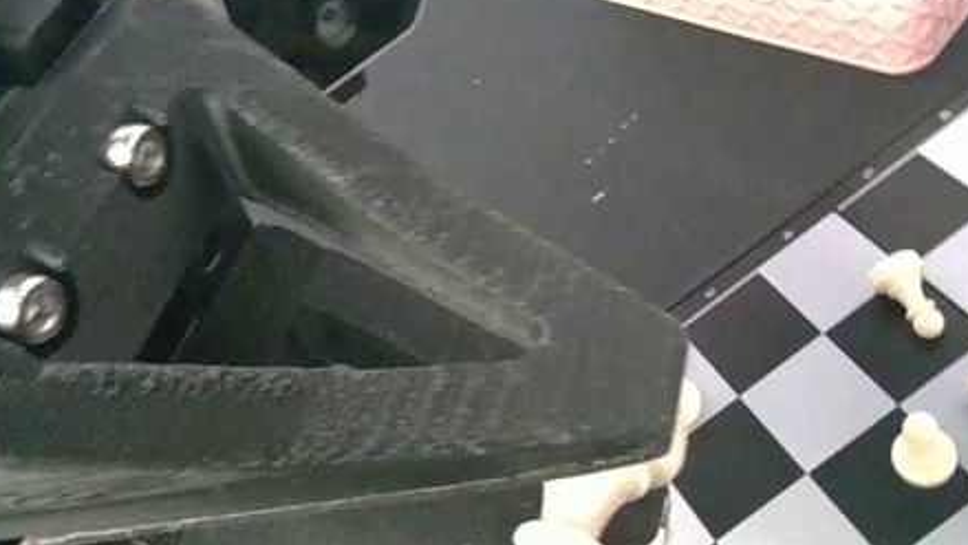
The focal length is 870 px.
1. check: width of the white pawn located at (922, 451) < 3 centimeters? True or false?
True.
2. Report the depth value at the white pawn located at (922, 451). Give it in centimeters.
21.8
